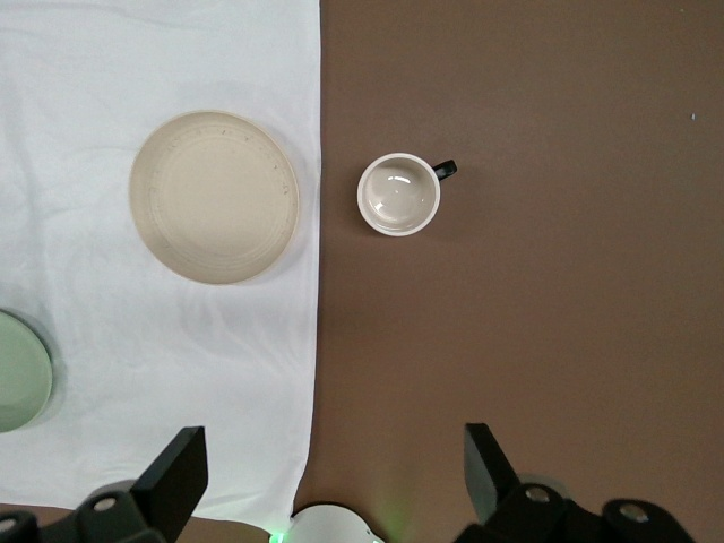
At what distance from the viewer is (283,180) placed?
584 millimetres

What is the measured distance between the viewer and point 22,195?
60.4 centimetres

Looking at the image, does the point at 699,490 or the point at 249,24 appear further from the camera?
the point at 699,490

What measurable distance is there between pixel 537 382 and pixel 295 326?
0.362 meters

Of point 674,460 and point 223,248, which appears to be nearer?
point 223,248

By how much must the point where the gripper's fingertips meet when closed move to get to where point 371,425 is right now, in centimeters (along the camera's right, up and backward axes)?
(2.1, -17.2, -49.9)

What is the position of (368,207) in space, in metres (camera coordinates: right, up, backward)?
(0.004, 0.086, -0.576)

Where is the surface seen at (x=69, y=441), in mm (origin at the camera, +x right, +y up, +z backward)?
(-465, -265, -682)

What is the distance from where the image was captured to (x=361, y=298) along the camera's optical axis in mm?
621

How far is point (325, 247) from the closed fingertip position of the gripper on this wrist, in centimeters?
45.6

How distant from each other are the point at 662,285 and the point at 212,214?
62.7 cm

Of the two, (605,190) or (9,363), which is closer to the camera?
(605,190)

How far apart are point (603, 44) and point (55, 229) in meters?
0.769

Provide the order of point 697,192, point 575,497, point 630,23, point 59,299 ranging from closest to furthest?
point 630,23 → point 697,192 → point 59,299 → point 575,497

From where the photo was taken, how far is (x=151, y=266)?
2.027ft

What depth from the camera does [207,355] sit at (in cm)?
64.2

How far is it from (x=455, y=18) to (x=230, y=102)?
0.304 metres

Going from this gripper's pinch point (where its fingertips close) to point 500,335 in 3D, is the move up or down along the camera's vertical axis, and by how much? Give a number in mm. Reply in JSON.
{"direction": "down", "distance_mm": 29}

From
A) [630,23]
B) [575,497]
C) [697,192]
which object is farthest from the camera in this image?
[575,497]

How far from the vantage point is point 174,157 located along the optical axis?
0.583 m

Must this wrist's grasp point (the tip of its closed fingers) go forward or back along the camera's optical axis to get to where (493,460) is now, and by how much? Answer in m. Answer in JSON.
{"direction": "back", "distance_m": 0.042}

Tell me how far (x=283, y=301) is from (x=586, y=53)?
1.669 ft

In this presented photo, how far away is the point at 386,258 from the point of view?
23.93 inches

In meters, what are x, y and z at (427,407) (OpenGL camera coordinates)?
(0.093, -0.201, -0.652)

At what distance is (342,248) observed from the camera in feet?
1.993

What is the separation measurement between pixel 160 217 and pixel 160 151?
0.089 meters

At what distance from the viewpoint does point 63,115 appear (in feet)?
1.904
